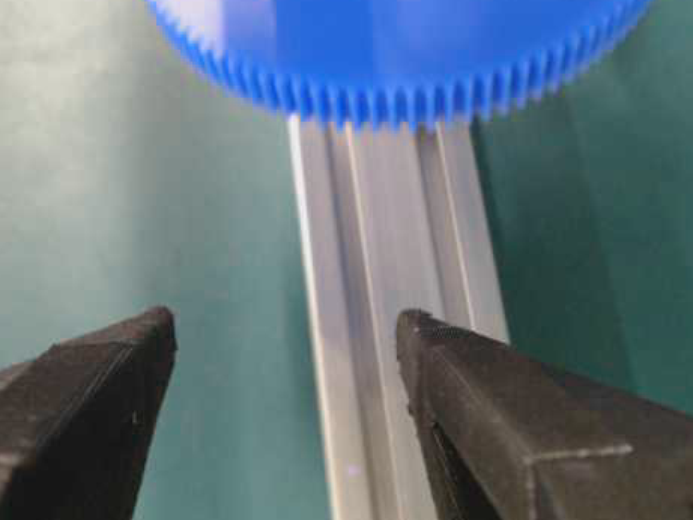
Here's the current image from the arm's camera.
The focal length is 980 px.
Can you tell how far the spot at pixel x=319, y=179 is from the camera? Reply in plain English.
That's 12.8 inches.
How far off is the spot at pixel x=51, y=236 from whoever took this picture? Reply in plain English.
The camera is 13.4 inches from the spot at pixel x=51, y=236.
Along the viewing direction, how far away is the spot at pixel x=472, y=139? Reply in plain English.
The camera is 14.0 inches from the spot at pixel x=472, y=139.
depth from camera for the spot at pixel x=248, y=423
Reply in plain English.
Maybe 12.2 inches.
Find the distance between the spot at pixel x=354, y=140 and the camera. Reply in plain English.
Around 13.1 inches.
